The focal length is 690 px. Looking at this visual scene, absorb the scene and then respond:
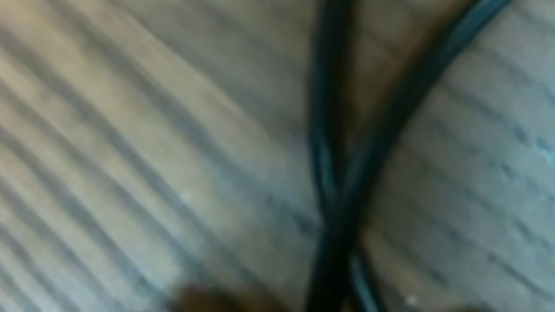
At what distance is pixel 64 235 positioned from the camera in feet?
0.36

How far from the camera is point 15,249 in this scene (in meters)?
0.11

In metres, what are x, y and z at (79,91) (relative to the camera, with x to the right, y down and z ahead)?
(-0.031, -0.010, 0.110)

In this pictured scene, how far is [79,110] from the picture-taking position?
11.0 cm

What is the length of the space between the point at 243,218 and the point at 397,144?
2.6cm

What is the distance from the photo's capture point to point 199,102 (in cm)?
10.6

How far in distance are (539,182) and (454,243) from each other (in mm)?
15

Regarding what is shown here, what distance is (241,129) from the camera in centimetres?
10.5

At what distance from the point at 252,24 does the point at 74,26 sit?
2.9 centimetres

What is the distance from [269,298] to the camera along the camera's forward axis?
10.5 centimetres

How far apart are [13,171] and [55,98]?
1.4 centimetres

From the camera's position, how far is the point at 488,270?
0.10 m

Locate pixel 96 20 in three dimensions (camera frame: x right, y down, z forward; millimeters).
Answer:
(-28, -22, 109)

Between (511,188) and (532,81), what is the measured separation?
0.63 inches

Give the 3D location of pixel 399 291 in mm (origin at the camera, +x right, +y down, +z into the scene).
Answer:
(18, 20, 101)

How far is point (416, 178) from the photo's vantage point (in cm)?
10.0

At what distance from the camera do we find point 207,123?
0.348 ft
